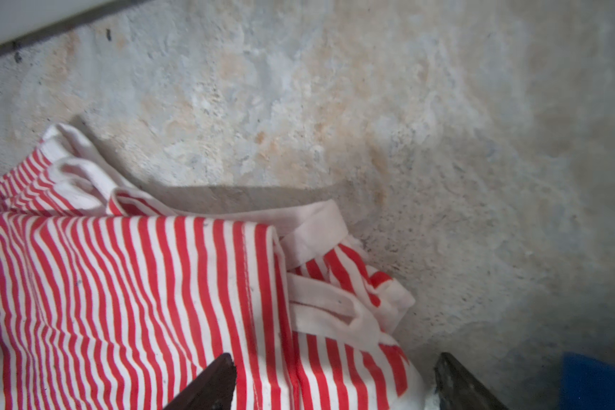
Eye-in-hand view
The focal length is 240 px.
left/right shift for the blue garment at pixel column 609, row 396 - 3.0 in to the right
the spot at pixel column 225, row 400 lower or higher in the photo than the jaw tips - lower
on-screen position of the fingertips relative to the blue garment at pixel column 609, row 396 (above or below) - above
